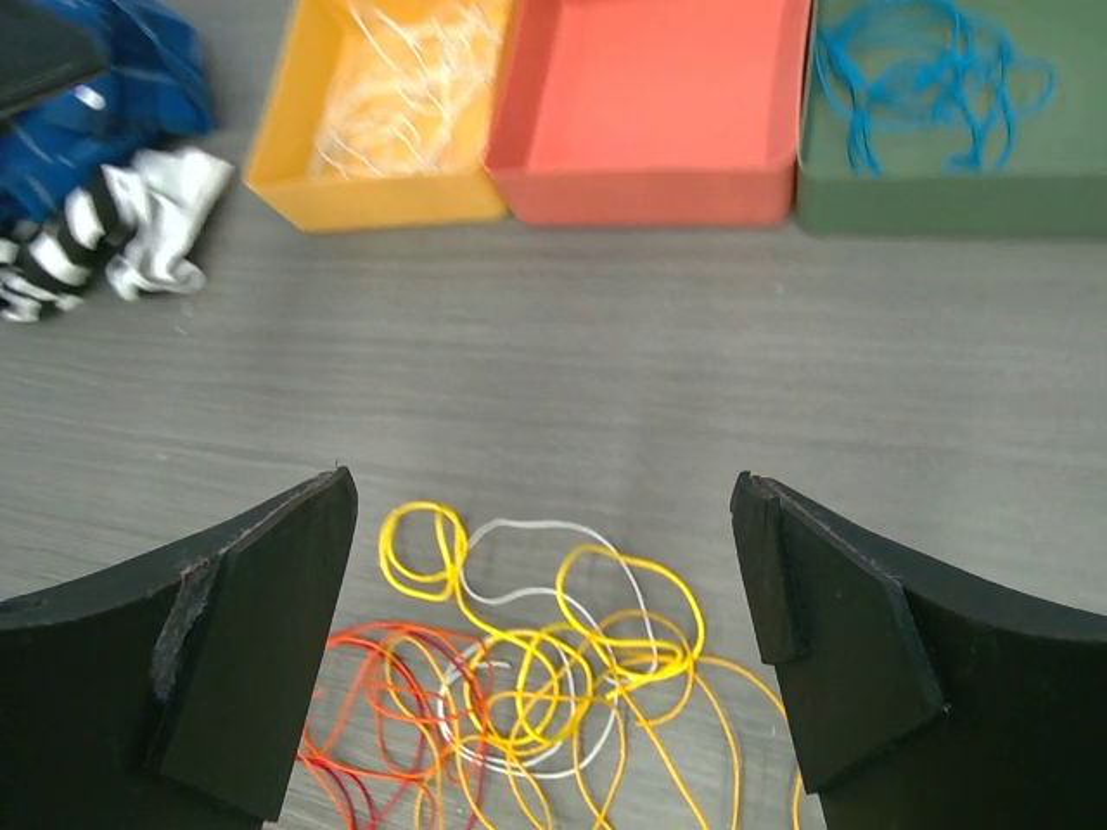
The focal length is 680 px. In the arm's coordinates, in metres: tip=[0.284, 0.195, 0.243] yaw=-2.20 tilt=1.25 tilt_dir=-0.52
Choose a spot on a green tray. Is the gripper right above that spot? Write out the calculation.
Green tray: at (1050, 189)
Spot straight below the gripper: (685, 595)
Gap right in the image ≈ 0.191 m
Gap up in the image ≈ 0.177 m
Image right, in the arm's axes = (cos(yaw), sin(yaw)) = (cos(-2.20), sin(-2.20)) = (-0.589, -0.808)
Image up, in the arm's axes = (-sin(yaw), cos(yaw)) = (0.808, -0.589)
Move = gap right · image right + gap up · image up = 0.191 · (-0.589, -0.808) + 0.177 · (0.808, -0.589) = (0.031, -0.259) m
New position = tip + move = (0.284, 0.195) + (0.031, -0.259) = (0.315, -0.064) m
Distance to move = √(0.031² + (-0.259)²) = 0.261 m
Lined up (within 0.02 m)? 0.261 ≥ 0.02, so no
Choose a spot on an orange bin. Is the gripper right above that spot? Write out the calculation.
Orange bin: at (647, 111)
Spot straight below the gripper: (685, 595)
Gap right in the image ≈ -0.003 m
Gap up in the image ≈ 0.315 m
Image right, in the arm's axes = (cos(yaw), sin(yaw)) = (cos(-2.20), sin(-2.20)) = (-0.589, -0.808)
Image up, in the arm's axes = (-sin(yaw), cos(yaw)) = (0.808, -0.589)
Move = gap right · image right + gap up · image up = -0.003 · (-0.589, -0.808) + 0.315 · (0.808, -0.589) = (0.256, -0.183) m
New position = tip + move = (0.284, 0.195) + (0.256, -0.183) = (0.540, 0.012) m
Distance to move = √(0.256² + (-0.183)²) = 0.315 m
Lined up (within 0.02 m)? 0.315 ≥ 0.02, so no
